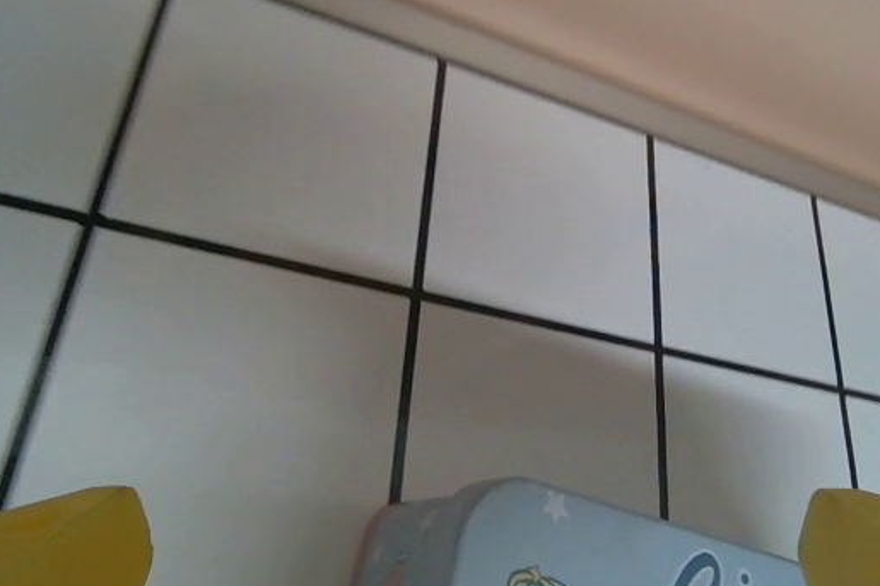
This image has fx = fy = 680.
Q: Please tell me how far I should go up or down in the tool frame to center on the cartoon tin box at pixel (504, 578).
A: Down by 38 millimeters.
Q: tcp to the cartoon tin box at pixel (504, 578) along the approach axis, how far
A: 21 millimeters.
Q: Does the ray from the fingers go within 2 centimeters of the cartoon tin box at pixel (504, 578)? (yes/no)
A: No.
